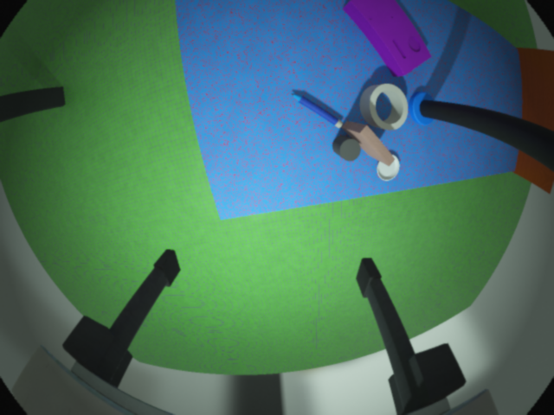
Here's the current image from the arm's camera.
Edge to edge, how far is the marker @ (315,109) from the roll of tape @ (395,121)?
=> 5.6 cm
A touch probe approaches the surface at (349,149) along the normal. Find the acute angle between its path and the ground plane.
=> 90°
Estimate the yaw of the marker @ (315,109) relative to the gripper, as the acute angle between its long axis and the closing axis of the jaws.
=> 29°
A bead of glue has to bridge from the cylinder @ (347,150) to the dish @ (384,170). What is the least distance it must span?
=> 8.3 cm
